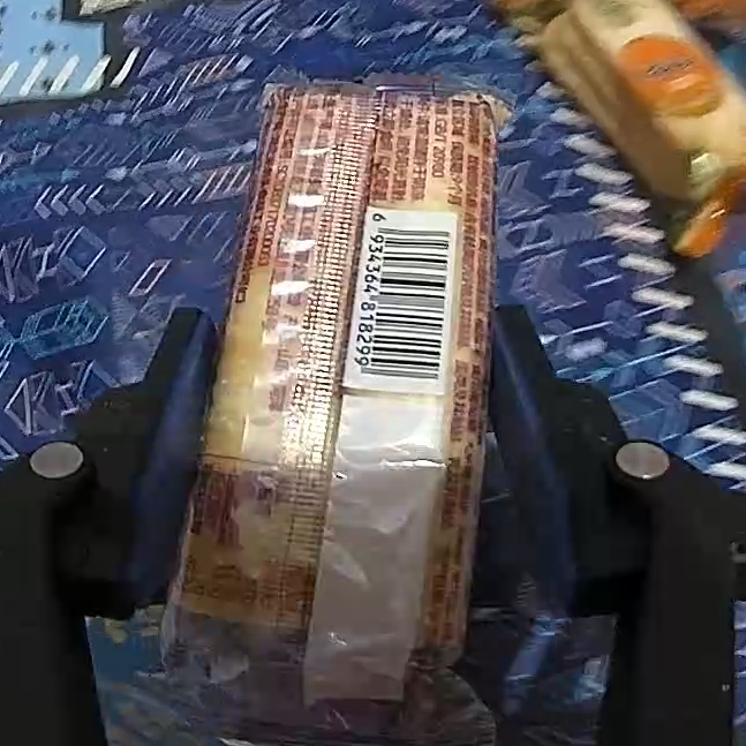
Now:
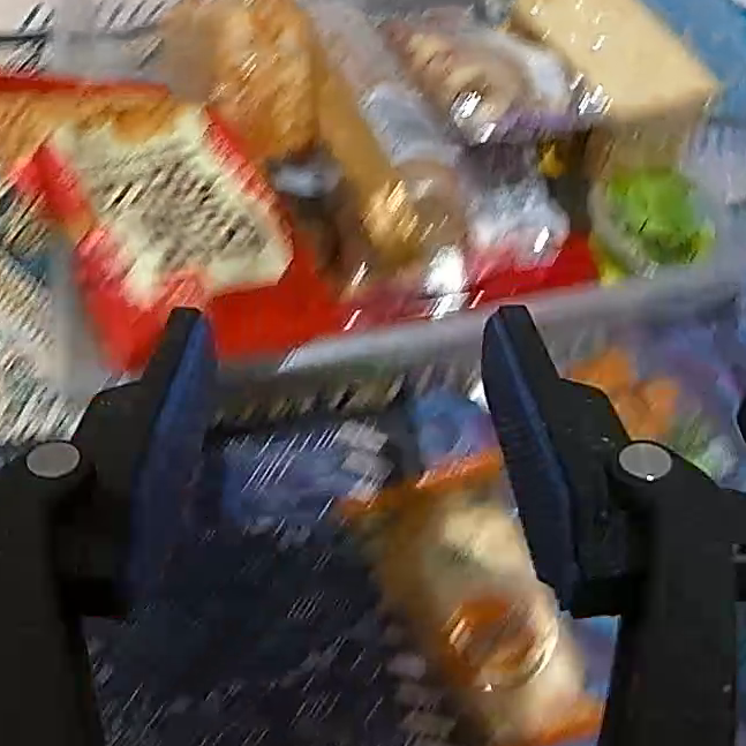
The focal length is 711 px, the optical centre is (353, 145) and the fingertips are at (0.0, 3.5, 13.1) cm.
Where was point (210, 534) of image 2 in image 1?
[366, 37]
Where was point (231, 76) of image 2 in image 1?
out of view
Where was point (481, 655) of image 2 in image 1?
[655, 84]
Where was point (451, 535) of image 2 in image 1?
out of view
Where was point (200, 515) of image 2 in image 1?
[353, 29]
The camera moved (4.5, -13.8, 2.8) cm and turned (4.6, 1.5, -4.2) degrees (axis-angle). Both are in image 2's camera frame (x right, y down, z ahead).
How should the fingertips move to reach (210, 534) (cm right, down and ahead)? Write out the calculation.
Same point in image 1: (366, 37)
Lens distortion: too large to triangulate
Estimated depth ~ 19.6 cm
Right of the camera ~ -4.5 cm
Down from the camera ~ 12.2 cm
From the fingertips = (right, down, depth) - fingertips = (-4.5, 12.2, 19.6) - (0.0, 3.5, 13.1) = (-4.5, 8.7, 6.5) cm
Between the fingers? no
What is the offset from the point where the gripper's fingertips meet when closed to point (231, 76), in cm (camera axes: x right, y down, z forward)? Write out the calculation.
Same point in image 1: out of view, so can't triangulate
Estimated depth ~ 21.0 cm
Right of the camera = (x - centre x) * depth / focal length = (231 - 353) * 21.0 / 711 = -3.6 cm
Down from the camera = (y - centre y) * depth / focal length = (76 - 145) * 21.0 / 711 = -2.0 cm
From the fingertips = (right, down, depth) - fingertips = (-3.6, -2.0, 21.0) - (0.0, 3.5, 13.1) = (-3.6, -5.5, 7.9) cm
Between the fingers? no
